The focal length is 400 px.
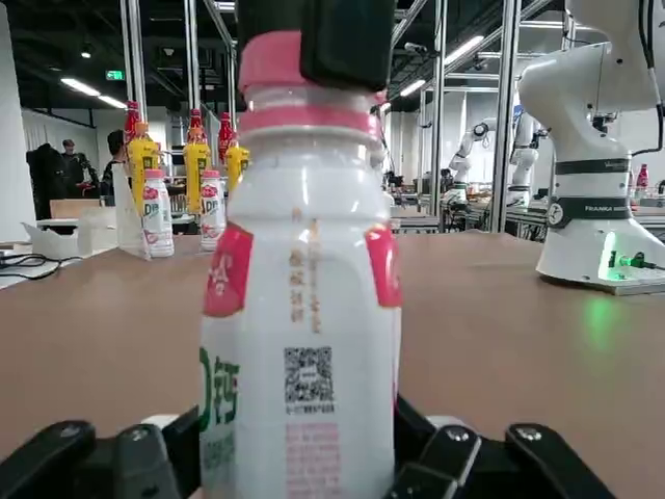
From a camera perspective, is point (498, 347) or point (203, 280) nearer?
point (498, 347)

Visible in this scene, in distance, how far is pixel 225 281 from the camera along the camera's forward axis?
0.321ft

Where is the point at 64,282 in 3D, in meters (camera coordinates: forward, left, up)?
(0.710, 0.478, -0.048)

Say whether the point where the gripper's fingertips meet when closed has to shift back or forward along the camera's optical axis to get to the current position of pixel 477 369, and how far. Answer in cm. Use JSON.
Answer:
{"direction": "forward", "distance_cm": 22.0}

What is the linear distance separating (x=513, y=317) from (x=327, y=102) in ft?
1.632

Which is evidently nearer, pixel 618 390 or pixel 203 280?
pixel 618 390

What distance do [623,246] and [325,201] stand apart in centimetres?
71.3

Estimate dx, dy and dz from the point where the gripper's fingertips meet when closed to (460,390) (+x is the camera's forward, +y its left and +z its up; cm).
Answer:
(18.4, -11.5, -6.4)

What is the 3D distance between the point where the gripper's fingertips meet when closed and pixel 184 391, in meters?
0.226

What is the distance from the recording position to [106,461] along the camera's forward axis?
0.093 meters

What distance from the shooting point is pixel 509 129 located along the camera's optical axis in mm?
1388

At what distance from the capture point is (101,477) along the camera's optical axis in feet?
0.301

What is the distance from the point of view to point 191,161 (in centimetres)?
102.9

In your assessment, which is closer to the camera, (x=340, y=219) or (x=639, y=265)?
(x=340, y=219)

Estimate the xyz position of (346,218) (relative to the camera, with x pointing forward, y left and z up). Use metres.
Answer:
(0.099, -0.003, 0.009)

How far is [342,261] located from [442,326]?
421 mm

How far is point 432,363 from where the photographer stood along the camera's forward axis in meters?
0.391

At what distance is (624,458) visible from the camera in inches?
10.00

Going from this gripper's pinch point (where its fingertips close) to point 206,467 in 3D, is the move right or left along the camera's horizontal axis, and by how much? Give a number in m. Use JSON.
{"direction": "left", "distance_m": 0.018}

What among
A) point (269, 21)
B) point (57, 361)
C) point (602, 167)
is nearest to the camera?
point (269, 21)

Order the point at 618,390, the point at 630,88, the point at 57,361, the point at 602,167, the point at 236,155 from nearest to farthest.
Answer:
the point at 618,390 < the point at 57,361 < the point at 630,88 < the point at 602,167 < the point at 236,155

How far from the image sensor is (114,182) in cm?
100.5

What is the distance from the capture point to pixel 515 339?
0.447 meters

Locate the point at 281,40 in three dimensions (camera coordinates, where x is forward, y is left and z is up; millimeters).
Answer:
(95, 13, 51)

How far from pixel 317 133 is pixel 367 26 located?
0.027 metres

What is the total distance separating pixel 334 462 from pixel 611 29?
0.711 meters
